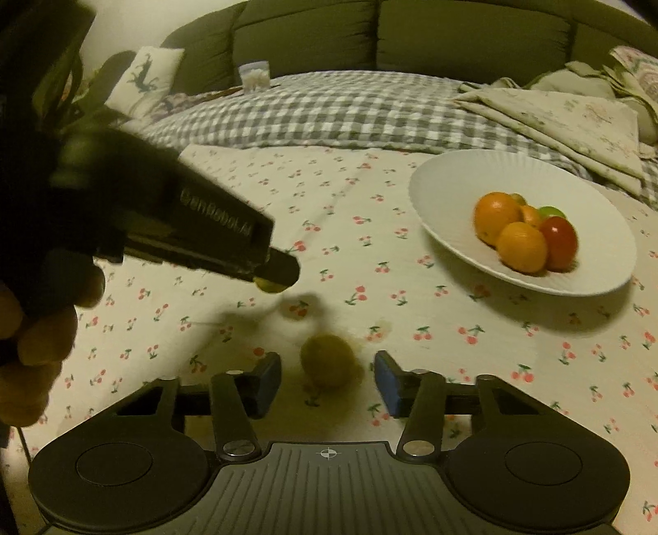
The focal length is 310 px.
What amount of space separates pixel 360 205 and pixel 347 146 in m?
0.15

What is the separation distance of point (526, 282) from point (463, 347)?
0.06 metres

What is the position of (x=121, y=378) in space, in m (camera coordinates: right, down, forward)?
(-0.155, 0.070, 0.183)

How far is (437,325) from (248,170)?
351 millimetres

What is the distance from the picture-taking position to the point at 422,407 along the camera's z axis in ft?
0.24

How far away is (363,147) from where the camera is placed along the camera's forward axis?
0.39m

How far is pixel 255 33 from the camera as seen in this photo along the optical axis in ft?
2.77

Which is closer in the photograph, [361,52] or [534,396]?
[534,396]

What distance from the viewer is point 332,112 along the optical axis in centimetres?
41.4

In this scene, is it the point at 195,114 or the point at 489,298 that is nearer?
the point at 489,298

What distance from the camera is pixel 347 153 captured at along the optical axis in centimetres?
39.4

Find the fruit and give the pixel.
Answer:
(269, 284)

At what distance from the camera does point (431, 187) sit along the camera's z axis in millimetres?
251

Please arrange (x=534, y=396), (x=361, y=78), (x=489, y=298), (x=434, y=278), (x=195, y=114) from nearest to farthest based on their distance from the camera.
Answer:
(x=534, y=396) < (x=489, y=298) < (x=434, y=278) < (x=195, y=114) < (x=361, y=78)

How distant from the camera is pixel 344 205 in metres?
0.30

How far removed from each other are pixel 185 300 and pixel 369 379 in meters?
0.16

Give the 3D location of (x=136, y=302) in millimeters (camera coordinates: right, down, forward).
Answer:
(-179, 16, 244)

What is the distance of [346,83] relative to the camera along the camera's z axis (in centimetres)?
56.8
